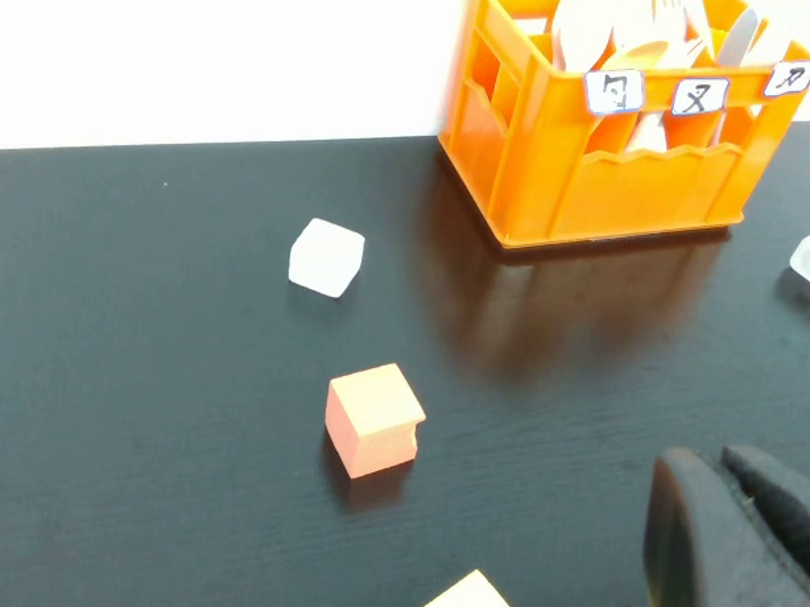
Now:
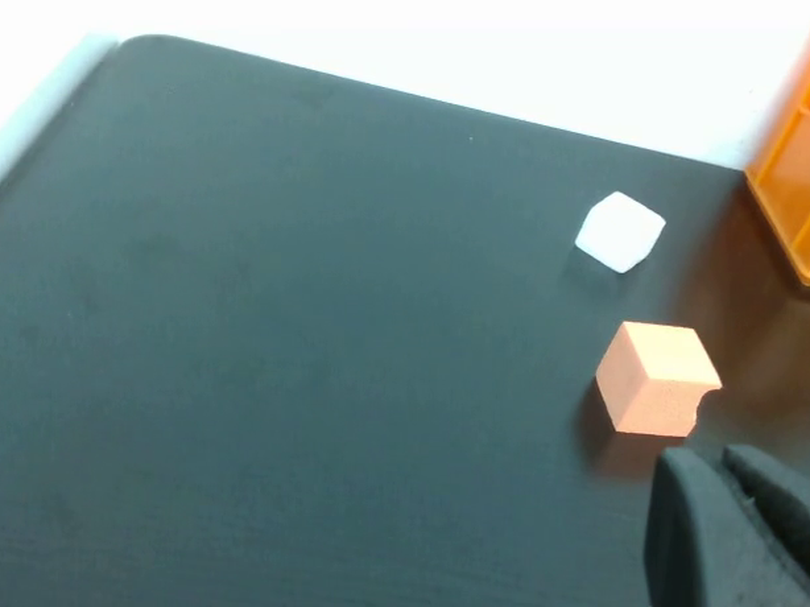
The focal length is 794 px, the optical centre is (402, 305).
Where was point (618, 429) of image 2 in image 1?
[352, 476]
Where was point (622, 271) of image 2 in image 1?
[337, 295]
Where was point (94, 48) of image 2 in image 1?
out of view
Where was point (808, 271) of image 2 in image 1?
[503, 237]
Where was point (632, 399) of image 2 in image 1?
[354, 452]
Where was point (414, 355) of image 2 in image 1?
[145, 471]
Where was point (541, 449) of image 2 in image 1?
[284, 527]
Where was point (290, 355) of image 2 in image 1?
[13, 522]
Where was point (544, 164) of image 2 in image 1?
[247, 190]
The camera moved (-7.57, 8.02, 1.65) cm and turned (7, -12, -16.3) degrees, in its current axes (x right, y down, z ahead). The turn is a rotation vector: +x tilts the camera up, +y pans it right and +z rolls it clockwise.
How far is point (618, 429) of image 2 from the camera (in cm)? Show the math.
Same point in image 1: (352, 476)
Lens distortion: small
With the camera's turn undone = (352, 476) rotated by (-7, 12, 16.3) degrees = (456, 582)
Parallax in x = 456 − 618 = -162 px
Pixels from centre = 456 − 402 = 54 px
Depth = (focal length × move right − pixels from centre × move ahead) / parallax = (794 × (-7.57) − 54 × 1.65) / (-162) = (-6010.58 − 89.1) / (-162) = -6099.68 / (-162) = 37.7 cm
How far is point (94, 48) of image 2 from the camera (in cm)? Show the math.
Same point in image 1: out of view, so can't triangulate
Estimated depth ≈ 57.8 cm
